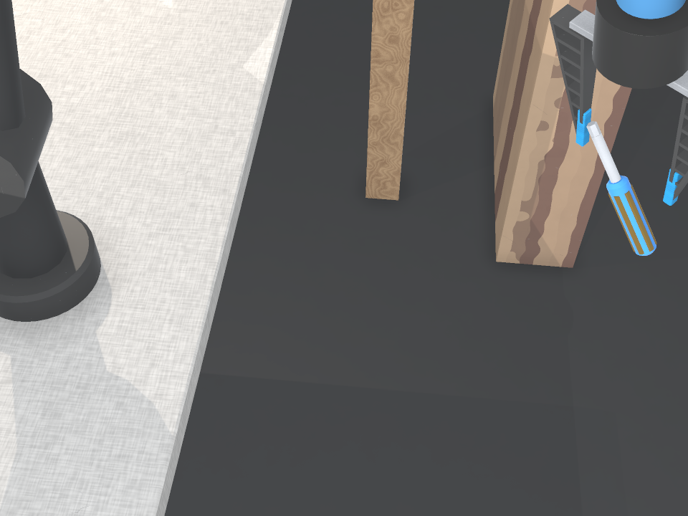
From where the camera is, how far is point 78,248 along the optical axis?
0.752m

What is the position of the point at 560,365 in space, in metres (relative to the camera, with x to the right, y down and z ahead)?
(0.436, 0.217, 1.719)

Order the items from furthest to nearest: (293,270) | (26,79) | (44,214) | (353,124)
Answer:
(353,124), (293,270), (44,214), (26,79)

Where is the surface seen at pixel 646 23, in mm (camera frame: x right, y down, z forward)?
(182, -142, 515)

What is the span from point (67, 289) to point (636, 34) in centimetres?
49.3

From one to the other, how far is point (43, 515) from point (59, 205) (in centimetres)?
32.1

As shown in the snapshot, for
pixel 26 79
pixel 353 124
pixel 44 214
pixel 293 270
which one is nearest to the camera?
pixel 26 79

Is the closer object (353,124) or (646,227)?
(646,227)

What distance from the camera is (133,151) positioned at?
88.5cm

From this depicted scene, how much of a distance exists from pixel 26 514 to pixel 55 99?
1.588ft

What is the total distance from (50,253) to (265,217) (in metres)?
1.257

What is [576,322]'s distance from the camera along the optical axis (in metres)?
1.788

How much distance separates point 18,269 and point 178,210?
0.168 metres

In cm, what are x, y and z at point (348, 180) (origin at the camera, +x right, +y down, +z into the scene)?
(1.1, -18.5, 205.7)

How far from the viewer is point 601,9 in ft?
1.732

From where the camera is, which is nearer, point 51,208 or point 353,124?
point 51,208

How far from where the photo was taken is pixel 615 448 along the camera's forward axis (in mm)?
1600

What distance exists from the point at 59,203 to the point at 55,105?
0.153m

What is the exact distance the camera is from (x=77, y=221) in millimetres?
773

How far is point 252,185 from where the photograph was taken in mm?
2043

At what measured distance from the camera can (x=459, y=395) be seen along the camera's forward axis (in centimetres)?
167.2

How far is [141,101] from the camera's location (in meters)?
0.937

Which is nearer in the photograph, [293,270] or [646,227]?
[646,227]
